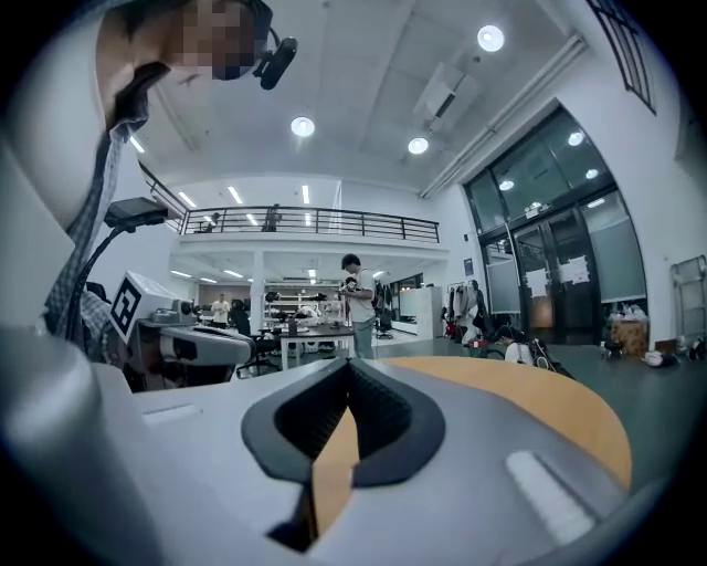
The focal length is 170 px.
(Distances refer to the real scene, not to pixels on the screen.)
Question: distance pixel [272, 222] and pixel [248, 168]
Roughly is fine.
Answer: 1.7 m

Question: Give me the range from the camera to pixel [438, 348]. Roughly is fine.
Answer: 2.9 m

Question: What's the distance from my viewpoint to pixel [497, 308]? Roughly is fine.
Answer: 2.9 m

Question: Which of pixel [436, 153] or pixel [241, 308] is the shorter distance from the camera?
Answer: pixel [241, 308]

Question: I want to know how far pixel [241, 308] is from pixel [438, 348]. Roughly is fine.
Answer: 3.4 m

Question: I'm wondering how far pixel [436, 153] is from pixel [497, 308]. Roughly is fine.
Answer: 4.1 m

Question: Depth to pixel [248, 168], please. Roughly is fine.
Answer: 3.4 m

